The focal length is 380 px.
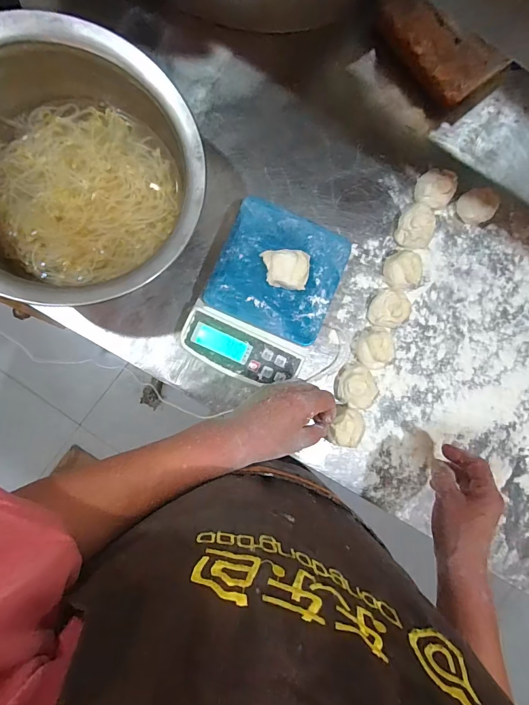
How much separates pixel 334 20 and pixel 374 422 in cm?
55.7

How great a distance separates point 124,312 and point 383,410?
14.79 inches

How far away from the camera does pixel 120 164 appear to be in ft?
1.424

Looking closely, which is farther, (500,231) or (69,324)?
(500,231)

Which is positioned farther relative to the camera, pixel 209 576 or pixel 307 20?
pixel 307 20

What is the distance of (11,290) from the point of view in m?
0.350

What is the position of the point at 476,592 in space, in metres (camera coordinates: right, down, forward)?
(0.200, 0.226, 0.357)

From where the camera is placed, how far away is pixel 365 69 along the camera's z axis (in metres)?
0.545

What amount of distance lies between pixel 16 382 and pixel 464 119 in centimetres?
127.1

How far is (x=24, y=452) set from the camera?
1.140m

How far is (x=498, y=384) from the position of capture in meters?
0.555

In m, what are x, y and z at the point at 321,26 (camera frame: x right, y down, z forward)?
(0.080, -0.457, 0.532)

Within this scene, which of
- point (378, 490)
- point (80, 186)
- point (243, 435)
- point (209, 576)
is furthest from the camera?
point (378, 490)

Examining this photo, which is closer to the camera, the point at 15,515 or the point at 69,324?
the point at 15,515

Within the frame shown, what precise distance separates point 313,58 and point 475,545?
664 mm

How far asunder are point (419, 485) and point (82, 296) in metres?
0.488

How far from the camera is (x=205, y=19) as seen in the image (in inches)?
21.75

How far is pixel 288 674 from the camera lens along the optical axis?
0.567 feet

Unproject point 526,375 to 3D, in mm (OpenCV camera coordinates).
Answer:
(388, 34, 561)

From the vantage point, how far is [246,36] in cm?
56.2

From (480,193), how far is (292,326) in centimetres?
33.1

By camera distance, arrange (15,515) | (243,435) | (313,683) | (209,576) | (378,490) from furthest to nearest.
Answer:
1. (378,490)
2. (243,435)
3. (15,515)
4. (209,576)
5. (313,683)

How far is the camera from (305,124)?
529 mm
